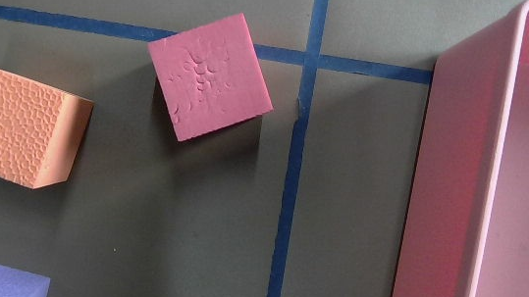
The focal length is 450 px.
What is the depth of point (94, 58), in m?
0.33
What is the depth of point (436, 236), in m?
0.27
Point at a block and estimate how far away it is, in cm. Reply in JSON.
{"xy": [207, 67], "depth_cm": 26.8}
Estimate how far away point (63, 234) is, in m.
0.33
